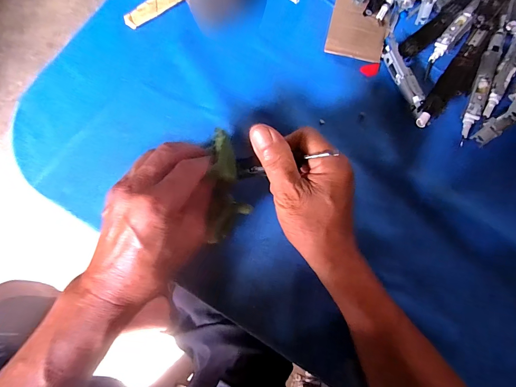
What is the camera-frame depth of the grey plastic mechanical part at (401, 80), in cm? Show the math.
Opposite edges: (384, 41), (419, 107)
Actual span parallel to the image plane ≈ 8.4 cm
Span in the image = √((419 - 384)² + (107 - 41)²) = 75 px
Focal length ≈ 300 px
Depth = focal length × actual span / span in the image = 300 × 8.4 / 75 = 33.6 cm
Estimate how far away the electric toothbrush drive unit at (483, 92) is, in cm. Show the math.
Opposite edges: (498, 30), (461, 144)
Actual span parallel to the image plane ≈ 13.4 cm
Span in the image = √((498 - 461)² + (144 - 30)²) = 120 px
Depth = focal length × actual span / span in the image = 300 × 13.4 / 120 = 33.5 cm
